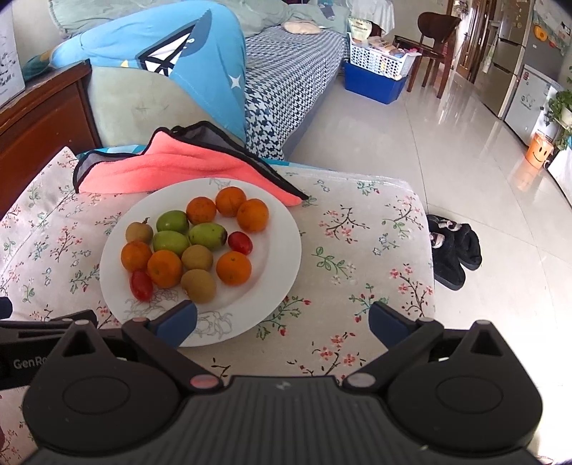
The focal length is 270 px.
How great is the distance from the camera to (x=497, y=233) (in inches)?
31.29

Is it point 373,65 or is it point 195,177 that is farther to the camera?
point 373,65

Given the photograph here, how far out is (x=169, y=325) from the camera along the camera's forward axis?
100mm

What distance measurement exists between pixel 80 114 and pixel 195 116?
25.2 centimetres

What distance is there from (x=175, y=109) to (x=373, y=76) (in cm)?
145.9

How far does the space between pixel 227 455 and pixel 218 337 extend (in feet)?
0.538

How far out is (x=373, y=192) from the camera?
335 mm

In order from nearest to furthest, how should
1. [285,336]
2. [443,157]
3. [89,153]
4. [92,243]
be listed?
[285,336], [92,243], [89,153], [443,157]

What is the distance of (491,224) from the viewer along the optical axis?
0.819 m

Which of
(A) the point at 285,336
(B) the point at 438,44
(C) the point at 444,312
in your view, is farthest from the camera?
(B) the point at 438,44

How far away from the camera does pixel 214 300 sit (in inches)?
8.64

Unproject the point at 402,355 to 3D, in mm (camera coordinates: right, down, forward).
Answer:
(34, 32, 65)

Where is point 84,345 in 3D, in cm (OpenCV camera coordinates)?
(-6.6, 3.5, 6.6)

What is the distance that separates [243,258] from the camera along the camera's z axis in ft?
0.734

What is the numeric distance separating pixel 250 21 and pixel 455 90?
2.561 metres

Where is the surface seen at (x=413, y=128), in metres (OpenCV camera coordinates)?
(0.725, -0.619, 1.247)

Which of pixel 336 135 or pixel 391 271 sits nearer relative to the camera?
pixel 391 271

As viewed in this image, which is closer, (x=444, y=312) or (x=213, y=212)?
(x=213, y=212)

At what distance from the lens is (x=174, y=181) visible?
0.317 meters

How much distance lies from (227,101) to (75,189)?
276 millimetres

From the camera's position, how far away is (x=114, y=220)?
286 mm

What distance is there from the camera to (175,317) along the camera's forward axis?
0.106 meters

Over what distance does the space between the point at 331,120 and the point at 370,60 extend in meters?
0.572
